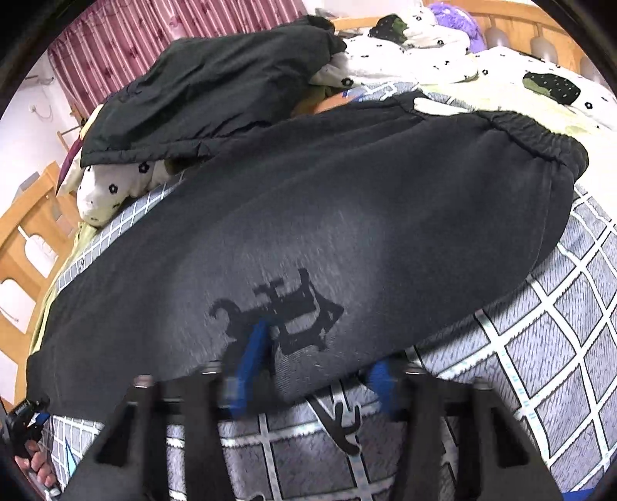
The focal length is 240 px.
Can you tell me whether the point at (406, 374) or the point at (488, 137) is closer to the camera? point at (406, 374)
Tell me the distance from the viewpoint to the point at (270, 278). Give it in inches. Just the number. 5.0
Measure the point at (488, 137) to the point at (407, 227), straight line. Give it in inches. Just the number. 4.5
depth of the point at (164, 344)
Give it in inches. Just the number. 4.9
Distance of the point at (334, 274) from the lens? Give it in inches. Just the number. 4.6
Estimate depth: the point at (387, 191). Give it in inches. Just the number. 5.0
